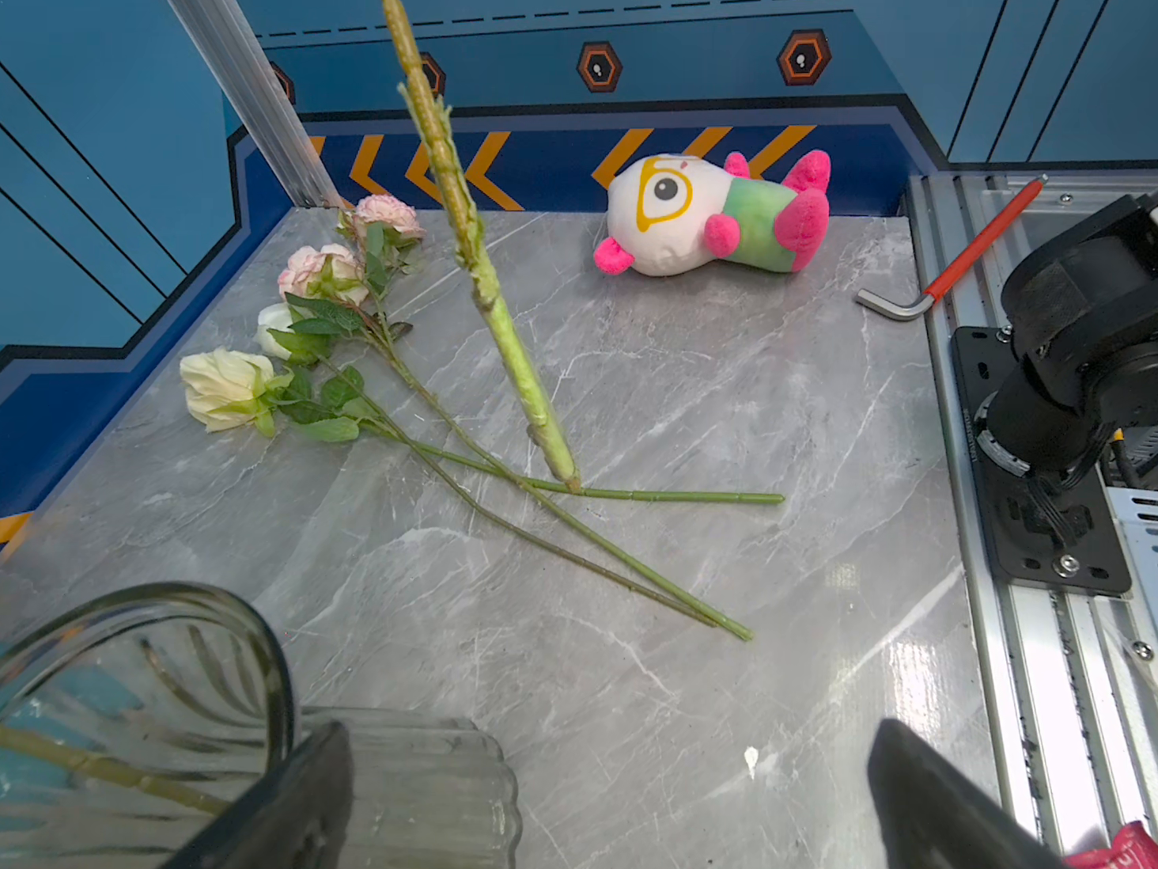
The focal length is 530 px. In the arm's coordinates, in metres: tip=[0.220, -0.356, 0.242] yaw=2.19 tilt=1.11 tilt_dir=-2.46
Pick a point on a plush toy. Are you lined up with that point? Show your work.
Plush toy: at (719, 216)
Going straight down, the gripper lands at: (664, 833)
Offset right in the image ~ 0.079 m
Offset up in the image ~ 0.395 m
Image right, in the arm's axes = (cos(yaw), sin(yaw)) = (cos(2.19), sin(2.19)) = (-0.580, 0.814)
Image up, in the arm's axes = (-sin(yaw), cos(yaw)) = (-0.814, -0.580)
Move = offset right * image right + offset up * image up = 0.079 * (-0.580, 0.814) + 0.395 * (-0.814, -0.580) = (-0.367, -0.165) m
Goal = tip + move = (0.220, -0.356) + (-0.367, -0.165) = (-0.147, -0.521) m
Distance to move = sqrt((-0.367)**2 + (-0.165)**2) = 0.402 m
Lined up (within 0.02 m)? 0.402 >= 0.02, so no
